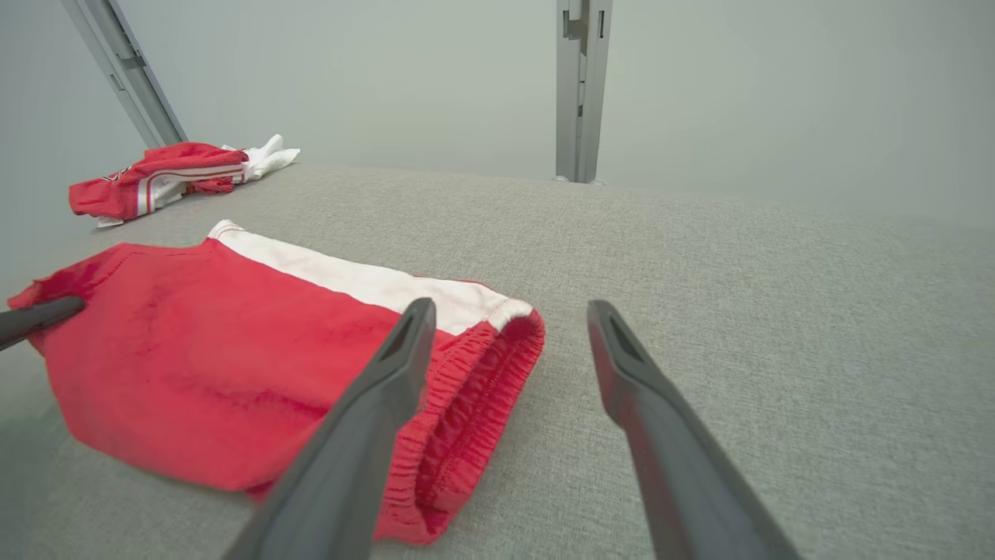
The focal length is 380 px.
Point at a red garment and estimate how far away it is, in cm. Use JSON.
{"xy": [122, 195], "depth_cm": 42.7}
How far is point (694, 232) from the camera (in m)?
0.322
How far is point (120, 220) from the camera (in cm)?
43.9
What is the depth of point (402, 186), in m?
0.443
